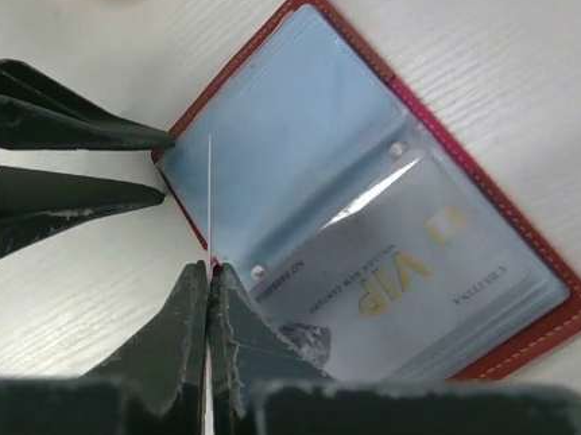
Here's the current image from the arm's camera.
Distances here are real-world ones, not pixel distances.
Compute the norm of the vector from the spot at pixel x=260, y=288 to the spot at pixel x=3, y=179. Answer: 11.5 cm
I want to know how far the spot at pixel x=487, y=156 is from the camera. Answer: 20.1 cm
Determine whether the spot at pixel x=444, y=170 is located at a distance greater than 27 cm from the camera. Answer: No
